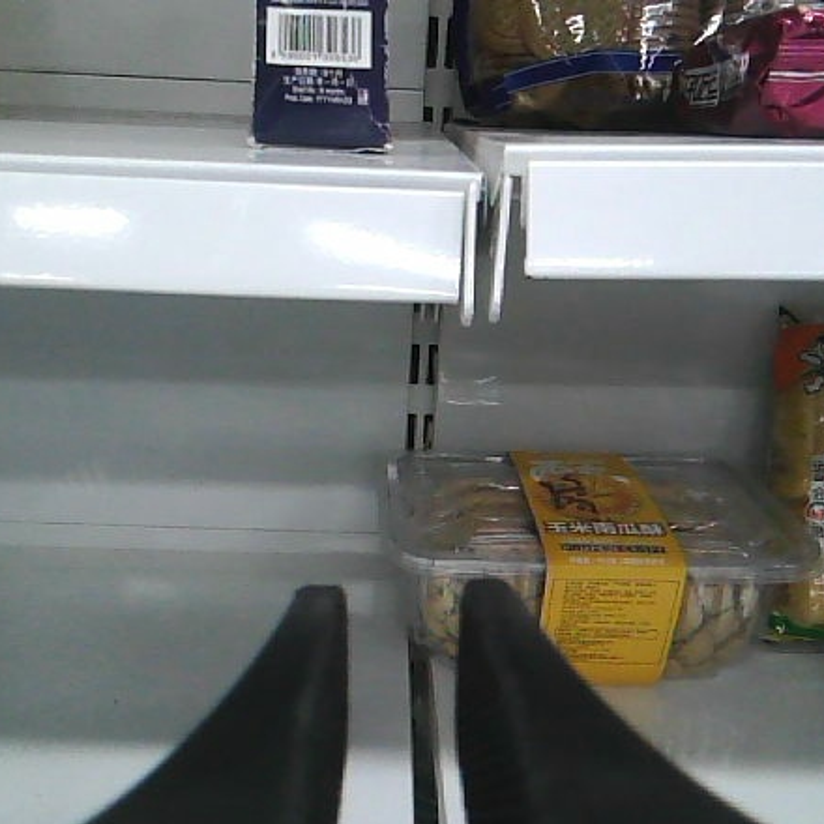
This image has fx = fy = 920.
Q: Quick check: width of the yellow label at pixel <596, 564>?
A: 7.5 cm.
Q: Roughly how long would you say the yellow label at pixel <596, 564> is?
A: 14.7 cm.
